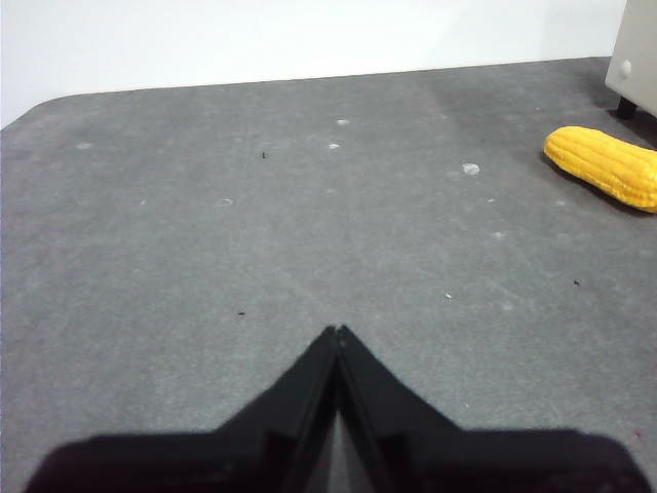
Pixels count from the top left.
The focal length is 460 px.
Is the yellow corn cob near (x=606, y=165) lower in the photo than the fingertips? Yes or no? No
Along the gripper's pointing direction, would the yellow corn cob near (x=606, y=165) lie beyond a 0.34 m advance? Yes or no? No
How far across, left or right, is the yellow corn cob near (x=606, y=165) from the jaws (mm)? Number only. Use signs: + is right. 214
